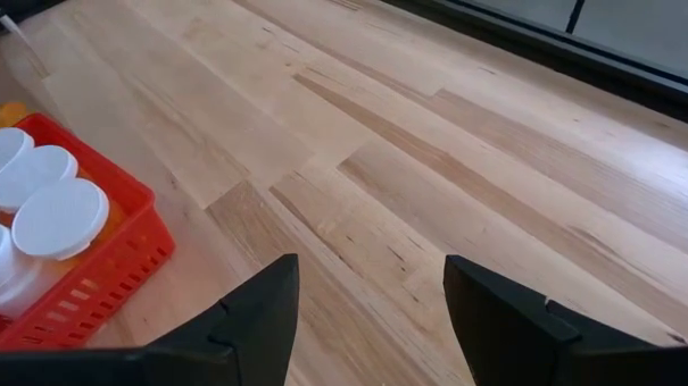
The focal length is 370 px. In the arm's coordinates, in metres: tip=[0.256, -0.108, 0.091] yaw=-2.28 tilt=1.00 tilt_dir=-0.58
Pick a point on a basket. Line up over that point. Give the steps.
Basket: at (119, 262)
Going straight down, the gripper lands at: (401, 356)
Error right in the picture ≈ -0.150 m
Error up in the picture ≈ 0.044 m
Picture right, in the arm's axes = (cos(yaw), sin(yaw)) = (cos(-2.28), sin(-2.28)) = (-0.651, -0.759)
Picture up, in the arm's axes = (-sin(yaw), cos(yaw)) = (0.759, -0.651)
Move = error right × picture right + error up × picture up = -0.150 × (-0.651, -0.759) + 0.044 × (0.759, -0.651) = (0.131, 0.085) m
Goal = tip + move = (0.256, -0.108) + (0.131, 0.085) = (0.387, -0.023) m
Length of the move = √(0.131² + 0.085²) = 0.156 m
Lined up to begin with (within 0.02 m)? 0.156 ≥ 0.02, so no
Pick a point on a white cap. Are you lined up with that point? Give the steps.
White cap: at (46, 165)
Going straight down, the gripper lands at: (401, 356)
Error right in the picture ≈ -0.194 m
Error up in the picture ≈ 0.094 m
Picture right, in the arm's axes = (cos(yaw), sin(yaw)) = (cos(-2.28), sin(-2.28)) = (-0.651, -0.759)
Picture up, in the arm's axes = (-sin(yaw), cos(yaw)) = (0.759, -0.651)
Move = error right × picture right + error up × picture up = -0.194 × (-0.651, -0.759) + 0.094 × (0.759, -0.651) = (0.198, 0.086) m
Goal = tip + move = (0.256, -0.108) + (0.198, 0.086) = (0.454, -0.022) m
Length of the move = √(0.198² + 0.086²) = 0.216 m
Lined up (within 0.02 m)? 0.216 ≥ 0.02, so no
